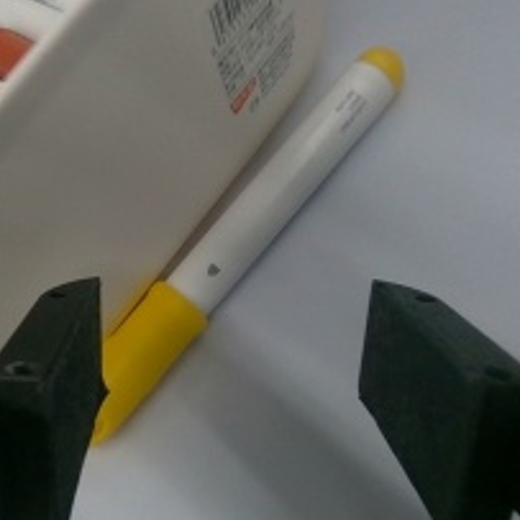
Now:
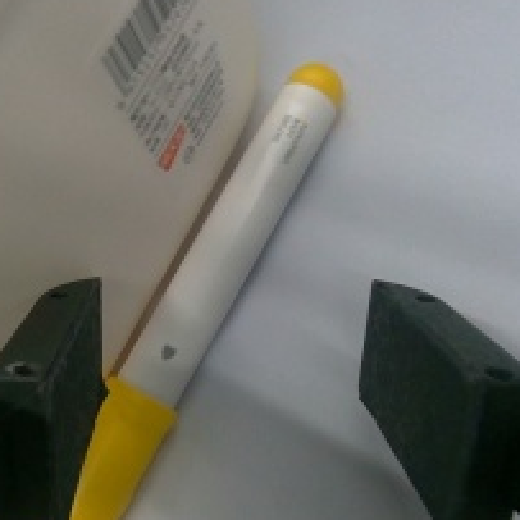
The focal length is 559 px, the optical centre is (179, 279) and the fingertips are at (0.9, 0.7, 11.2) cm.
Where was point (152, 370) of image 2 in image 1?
[196, 280]
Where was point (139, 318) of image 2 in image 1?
[193, 231]
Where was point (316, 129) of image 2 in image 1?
[373, 107]
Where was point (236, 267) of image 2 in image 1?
[282, 208]
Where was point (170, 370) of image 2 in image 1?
[211, 284]
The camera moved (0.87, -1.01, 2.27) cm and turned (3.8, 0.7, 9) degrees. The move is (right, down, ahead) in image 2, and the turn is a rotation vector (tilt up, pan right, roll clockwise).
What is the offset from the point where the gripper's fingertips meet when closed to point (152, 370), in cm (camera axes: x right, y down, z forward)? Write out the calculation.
In image 1: (196, 280)
Lens distortion: small
Without the rotation = (196, 280) rotated by (-3.8, -0.7, -9) degrees = (192, 315)
Parallax in y = 315 − 370 = -55 px
Pixels from centre = 315 − 279 = 36 px
Depth = (focal length × move down − pixels from centre × move ahead) / parallax = (559 × (-1.01) − 36 × 2.27) / (-55) = (-564.59 − 81.72) / (-55) = -646.31 / (-55) = 11.8 cm
Right of the camera = (x − centre x) × depth / focal length = (152 − 179) × 11.8 / 559 = -0.6 cm
Down from the camera = (y − centre y) × depth / focal length = (370 − 279) × 11.8 / 559 = 1.9 cm
From the fingertips = (right, down, depth) − fingertips = (-0.6, 1.9, 11.8) − (0.9, 0.7, 11.2) = (-1.5, 1.2, 0.6) cm
Would closing now pinch that exact spot? maybe
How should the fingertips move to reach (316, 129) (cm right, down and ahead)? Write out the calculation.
In image 1: (373, 107)
Lens distortion: too large to triangulate
Depth by eye ≈ 13.6 cm
Right of the camera = (x − centre x) × depth / focal length = (316 − 179) × 13.6 / 559 = 3.3 cm
Down from the camera = (y − centre y) × depth / focal length = (129 − 279) × 13.6 / 559 = -3.6 cm
From the fingertips = (right, down, depth) − fingertips = (3.3, -3.6, 13.6) − (0.9, 0.7, 11.2) = (2.4, -4.3, 2.4) cm
Would closing now pinch that exact spot? no
